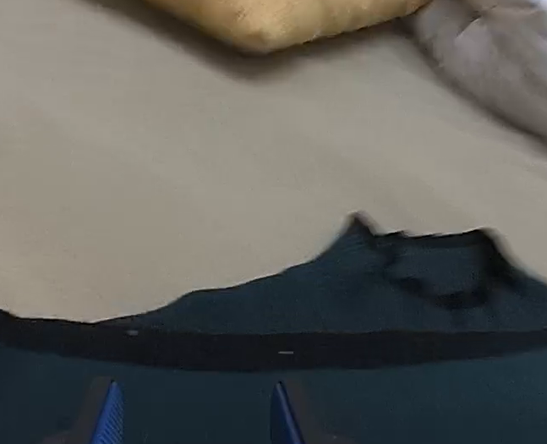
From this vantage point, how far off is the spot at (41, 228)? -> About 0.196 meters.
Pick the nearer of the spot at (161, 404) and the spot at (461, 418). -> The spot at (161, 404).
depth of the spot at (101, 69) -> About 0.301 meters.
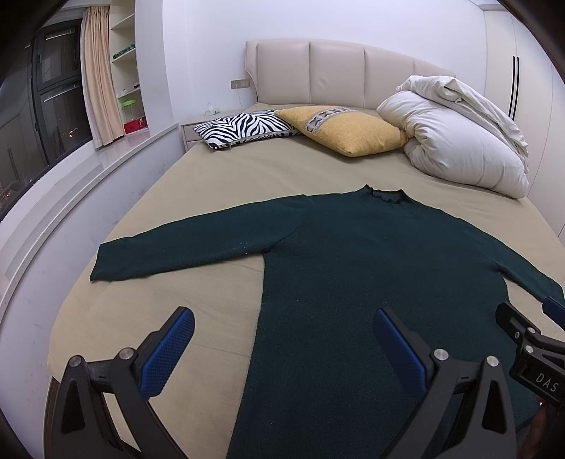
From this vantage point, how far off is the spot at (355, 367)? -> About 0.185 meters.
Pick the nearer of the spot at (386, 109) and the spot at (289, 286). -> The spot at (289, 286).
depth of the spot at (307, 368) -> About 0.188 meters.
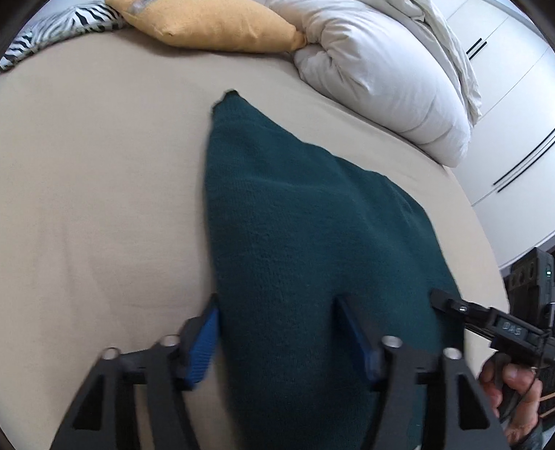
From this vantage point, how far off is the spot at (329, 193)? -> About 0.138 meters.
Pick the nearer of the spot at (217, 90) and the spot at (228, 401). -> The spot at (228, 401).
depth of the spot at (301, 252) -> About 0.112 meters.
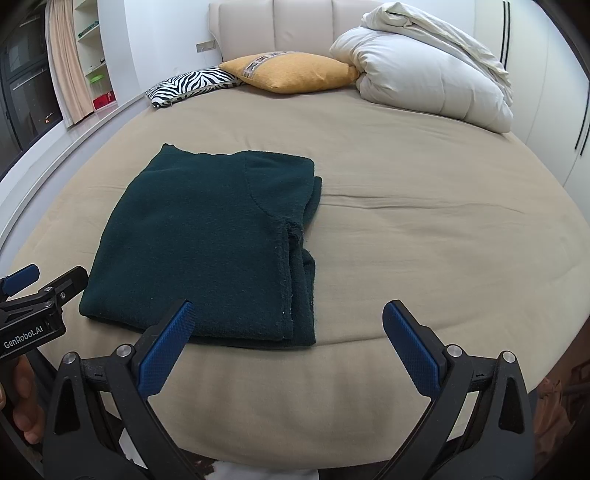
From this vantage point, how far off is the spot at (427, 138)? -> About 0.377 meters.
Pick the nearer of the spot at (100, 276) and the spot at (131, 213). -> The spot at (100, 276).
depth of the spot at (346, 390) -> About 0.133 meters.
